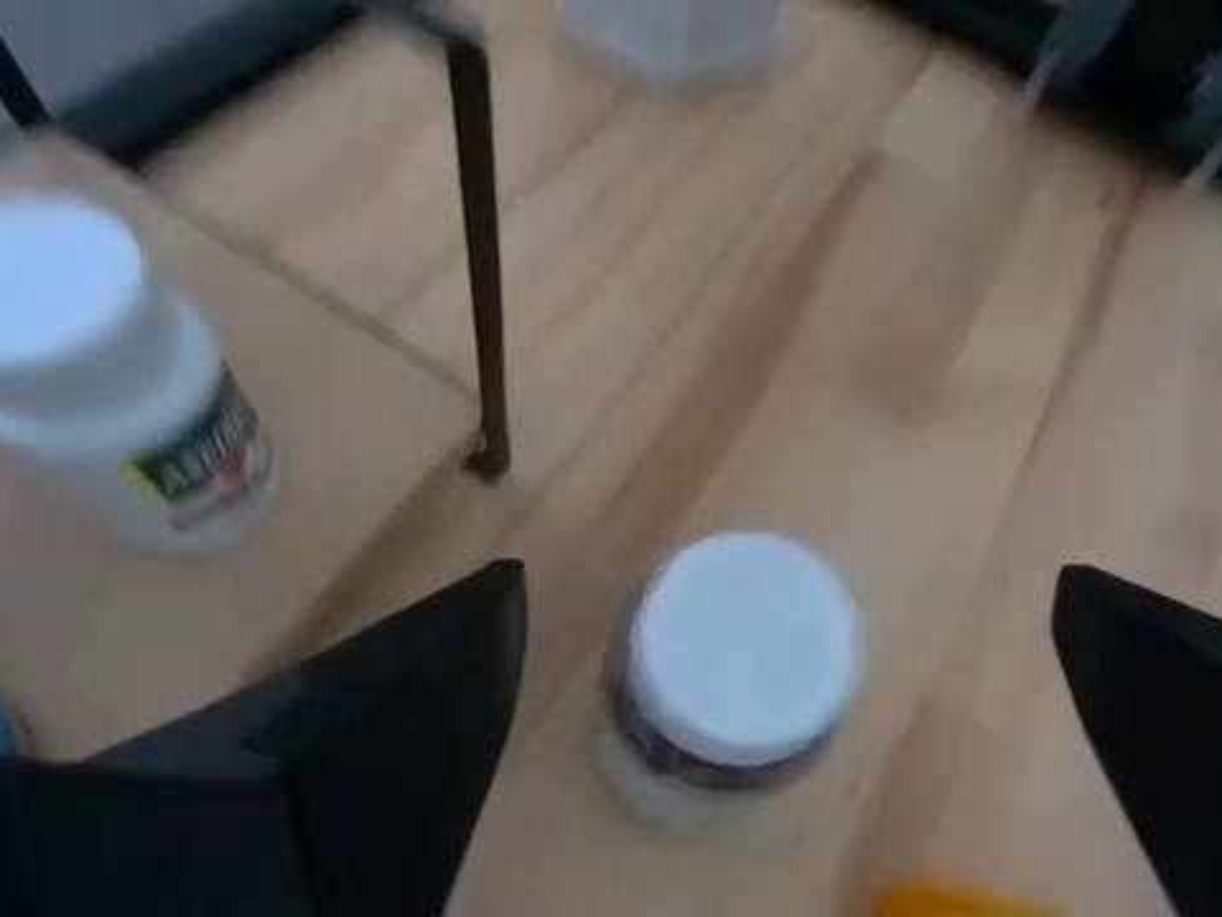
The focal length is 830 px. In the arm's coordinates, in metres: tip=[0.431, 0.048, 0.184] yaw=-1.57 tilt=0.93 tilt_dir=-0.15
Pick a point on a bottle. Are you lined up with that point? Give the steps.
Bottle: at (734, 668)
Where the gripper would land, going straight down: (710, 754)
Error right in the picture ≈ 0.003 m
Error up in the picture ≈ 0.017 m
Picture right, in the arm's axes = (cos(yaw), sin(yaw)) = (cos(-1.57), sin(-1.57)) = (0.001, -1.000)
Picture up, in the arm's axes = (-sin(yaw), cos(yaw)) = (1.000, 0.001)
Move = error right × picture right + error up × picture up = 0.003 × (0.001, -1.000) + 0.017 × (1.000, 0.001) = (0.017, -0.003) m
Target = tip + move = (0.431, 0.048) + (0.017, -0.003) = (0.448, 0.045) m
Length of the move = √(0.017² + (-0.003)²) = 0.017 m
Lined up (within 0.02 m)? 0.017 < 0.02, so yes
